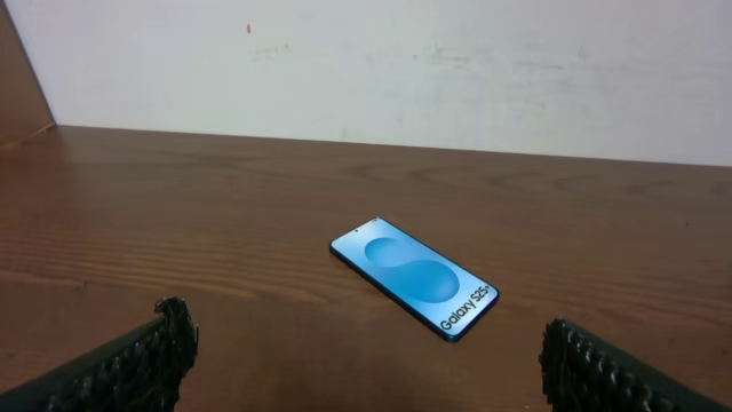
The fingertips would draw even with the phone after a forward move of 19.7 cm.
